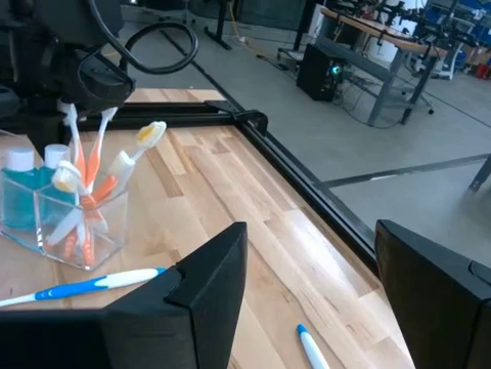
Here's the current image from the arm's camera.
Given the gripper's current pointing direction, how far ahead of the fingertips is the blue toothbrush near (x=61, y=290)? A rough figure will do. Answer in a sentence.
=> The remaining forward travel before the fingers are even with the blue toothbrush near (x=61, y=290) is 17 centimeters.
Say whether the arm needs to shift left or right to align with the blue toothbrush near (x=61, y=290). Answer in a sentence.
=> The lateral correction needed for the blue toothbrush near (x=61, y=290) is to the left.
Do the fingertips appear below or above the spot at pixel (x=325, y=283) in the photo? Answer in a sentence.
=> In the photo, the fingertips are above the spot at pixel (x=325, y=283).
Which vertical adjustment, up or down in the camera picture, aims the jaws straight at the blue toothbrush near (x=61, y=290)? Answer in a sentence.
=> Seen from the hand camera, aiming at the blue toothbrush near (x=61, y=290) calls for a shift down.
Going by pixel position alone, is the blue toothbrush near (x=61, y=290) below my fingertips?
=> Yes.
